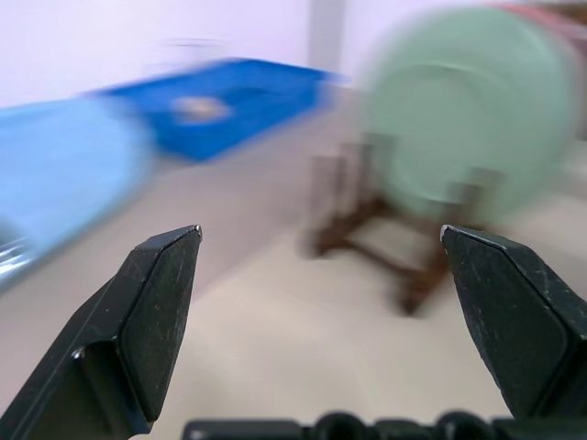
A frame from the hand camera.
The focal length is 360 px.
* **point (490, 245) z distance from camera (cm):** 8
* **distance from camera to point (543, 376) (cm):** 6
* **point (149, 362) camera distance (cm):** 7
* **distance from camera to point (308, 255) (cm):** 35
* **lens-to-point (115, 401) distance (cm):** 6
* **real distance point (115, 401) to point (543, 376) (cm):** 8
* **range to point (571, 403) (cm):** 6
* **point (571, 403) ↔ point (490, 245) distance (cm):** 3
